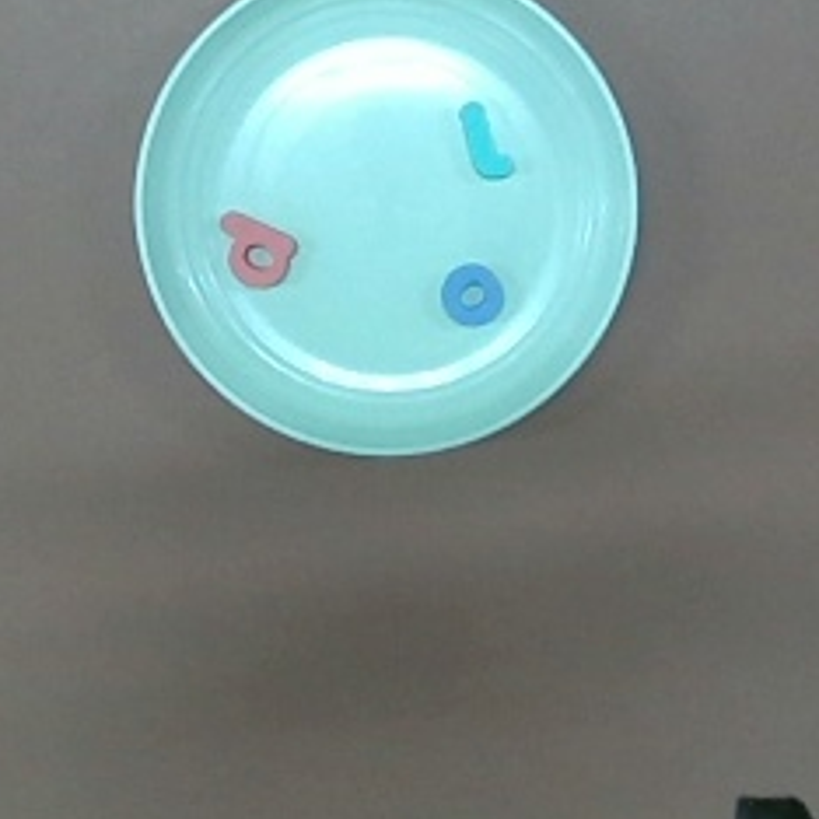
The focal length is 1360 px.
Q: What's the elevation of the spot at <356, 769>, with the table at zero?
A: 0.000 m
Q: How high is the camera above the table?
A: 0.557 m
